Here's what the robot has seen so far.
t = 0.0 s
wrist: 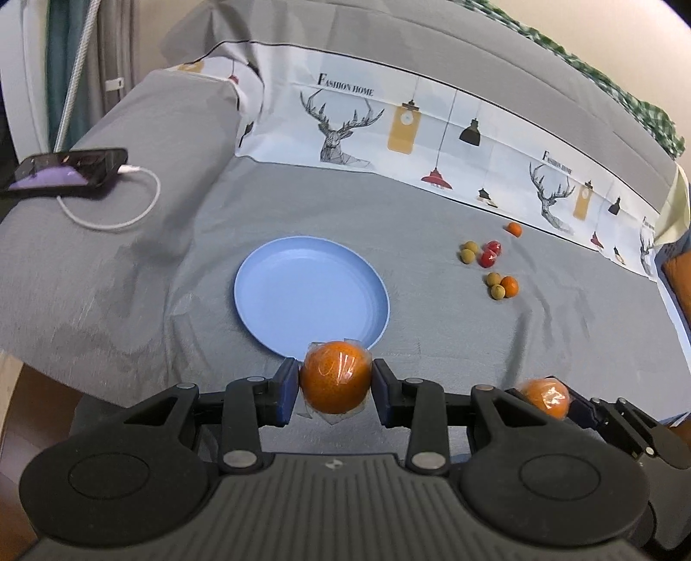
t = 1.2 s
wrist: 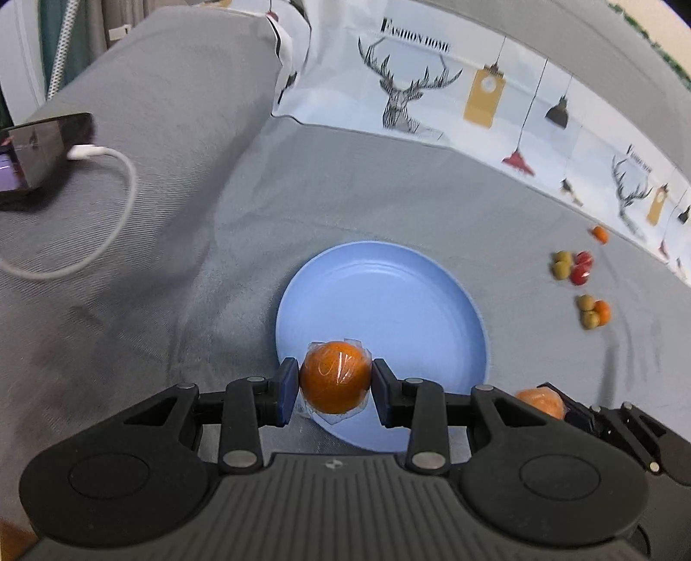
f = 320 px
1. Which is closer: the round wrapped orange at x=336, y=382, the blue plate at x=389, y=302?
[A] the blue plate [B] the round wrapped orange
B
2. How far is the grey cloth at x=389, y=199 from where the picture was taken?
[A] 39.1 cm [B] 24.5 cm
A
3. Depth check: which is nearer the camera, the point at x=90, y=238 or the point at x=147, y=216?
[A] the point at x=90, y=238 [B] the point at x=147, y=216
A
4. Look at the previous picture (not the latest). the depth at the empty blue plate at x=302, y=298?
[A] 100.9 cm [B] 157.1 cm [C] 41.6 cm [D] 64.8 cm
C
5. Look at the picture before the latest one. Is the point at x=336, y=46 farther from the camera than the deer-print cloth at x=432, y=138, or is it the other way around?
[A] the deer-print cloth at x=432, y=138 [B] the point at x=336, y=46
A
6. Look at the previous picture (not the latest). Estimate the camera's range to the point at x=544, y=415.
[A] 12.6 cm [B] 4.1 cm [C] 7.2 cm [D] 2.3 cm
C
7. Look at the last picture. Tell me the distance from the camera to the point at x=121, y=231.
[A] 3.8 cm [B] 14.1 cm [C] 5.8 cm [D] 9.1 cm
B
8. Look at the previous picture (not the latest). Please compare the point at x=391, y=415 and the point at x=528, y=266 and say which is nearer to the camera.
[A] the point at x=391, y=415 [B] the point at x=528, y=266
A
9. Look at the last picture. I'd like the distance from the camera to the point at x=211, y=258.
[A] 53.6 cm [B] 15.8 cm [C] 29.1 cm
C
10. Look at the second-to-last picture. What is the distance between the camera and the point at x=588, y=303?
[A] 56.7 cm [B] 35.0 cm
A
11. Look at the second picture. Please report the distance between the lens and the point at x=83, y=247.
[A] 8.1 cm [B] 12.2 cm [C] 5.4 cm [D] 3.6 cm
B
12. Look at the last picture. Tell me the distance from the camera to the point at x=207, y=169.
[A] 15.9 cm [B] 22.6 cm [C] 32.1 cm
B
